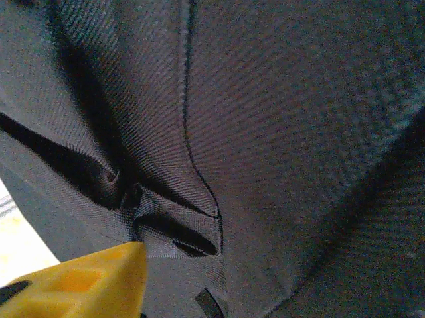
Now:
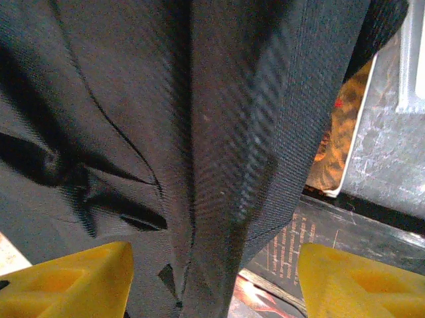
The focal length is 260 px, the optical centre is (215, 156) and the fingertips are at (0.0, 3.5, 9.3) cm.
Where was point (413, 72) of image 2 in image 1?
out of view
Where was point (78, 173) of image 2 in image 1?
[133, 193]
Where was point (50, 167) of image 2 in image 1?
[109, 186]
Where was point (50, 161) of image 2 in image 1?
[111, 180]
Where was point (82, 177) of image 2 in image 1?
[136, 197]
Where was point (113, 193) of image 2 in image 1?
[165, 215]
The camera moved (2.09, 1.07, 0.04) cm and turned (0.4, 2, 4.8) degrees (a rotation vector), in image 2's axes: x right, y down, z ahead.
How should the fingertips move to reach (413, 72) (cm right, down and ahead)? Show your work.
In image 1: out of view, so can't triangulate
Depth ≈ 11.4 cm
Right of the camera = (x - centre x) × depth / focal length = (413 - 215) × 11.4 / 260 = 8.7 cm
Down from the camera = (y - centre y) × depth / focal length = (72 - 156) × 11.4 / 260 = -3.7 cm
Offset = (right, down, depth) - fingertips = (8.7, -3.7, 11.4) - (0.0, 3.5, 9.3) = (8.7, -7.2, 2.1) cm
Would the fingertips close on that exact spot? no
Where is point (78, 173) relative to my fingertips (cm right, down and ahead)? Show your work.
In image 1: (133, 193)
Lens distortion: small
Without the rotation = (133, 193) rotated by (-0.4, -2, -4.8) degrees = (126, 202)
Disparity in x = 126 - 78 = 48 px
Pixels from centre = 126 - 215 = -89 px
Depth = (focal length × move right - pixels from centre × move ahead) / disparity = (260 × 2.09 - (-89) × 0.04) / 48 = (543.4 - (-3.56)) / 48 = 546.96 / 48 = 11.4 cm
Right of the camera = (x - centre x) × depth / focal length = (78 - 215) × 11.4 / 260 = -6.0 cm
Down from the camera = (y - centre y) × depth / focal length = (173 - 156) × 11.4 / 260 = 0.7 cm
Offset = (right, down, depth) - fingertips = (-6.0, 0.7, 11.4) - (0.0, 3.5, 9.3) = (-6.0, -2.8, 2.1) cm
Would the fingertips close on that exact spot? no
